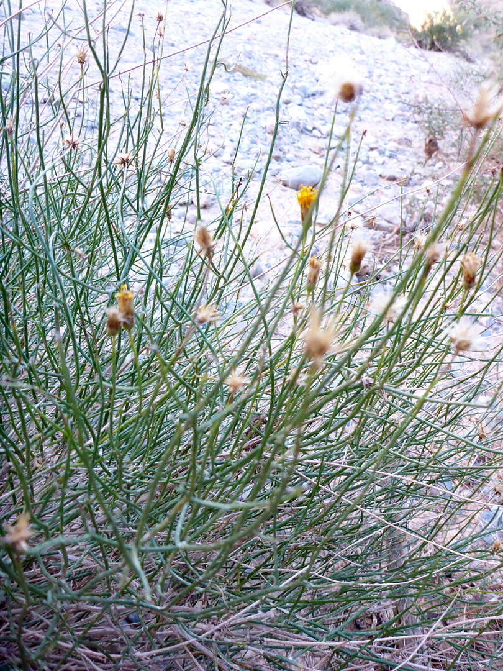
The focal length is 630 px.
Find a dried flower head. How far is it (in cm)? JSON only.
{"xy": [318, 338], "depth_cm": 18.6}
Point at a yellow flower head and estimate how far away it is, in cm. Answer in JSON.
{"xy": [125, 307], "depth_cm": 21.7}
